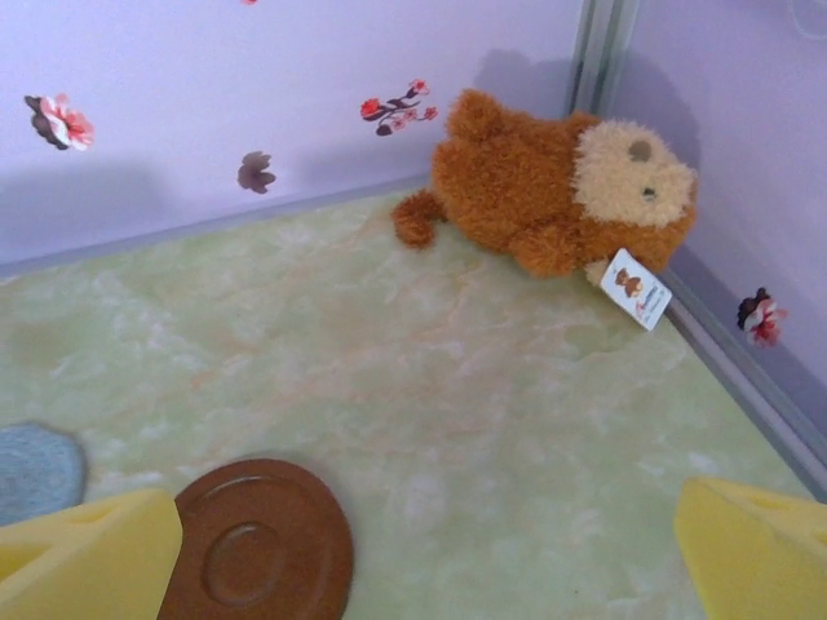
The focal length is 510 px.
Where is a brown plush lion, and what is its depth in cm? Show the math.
Location: (556, 194)
Endpoints: (434, 168), (693, 221)
Span in pixels = √((693 − 434)² + (221 − 168)²) = 264 px
Actual span ≈ 17.9 cm
Distance from the camera = focal length × actual span / span in pixels = 510 × 17.9 / 264 = 34.6 cm
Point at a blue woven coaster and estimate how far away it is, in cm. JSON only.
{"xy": [41, 461], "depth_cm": 29.3}
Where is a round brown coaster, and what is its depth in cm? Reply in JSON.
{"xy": [268, 543], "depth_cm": 25.8}
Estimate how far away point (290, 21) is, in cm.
36.9
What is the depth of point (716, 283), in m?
0.398
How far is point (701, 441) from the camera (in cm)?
29.0
